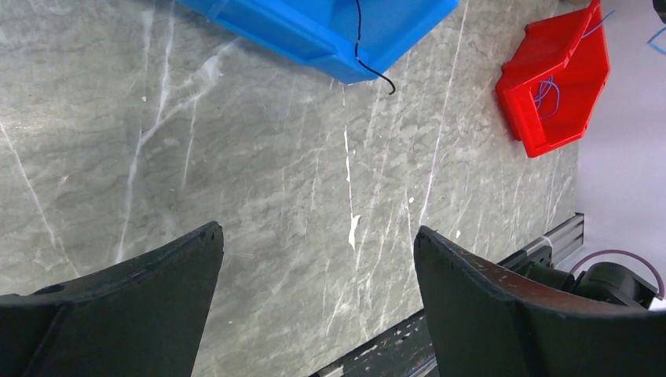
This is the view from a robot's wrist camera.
Need the left-right offset of the red bin at (562, 54) wrt the fingertips. No need to be exact.
=> 11 inches right or so.
how far is the hand from the blue bin at (306, 29) at the finger tips
No need to be exact.
=> Approximately 5 inches.
Compute the distance along the gripper's forward axis from the finger tips to the red bin at (562, 54). No need to be exact.
=> Around 12 inches to go.
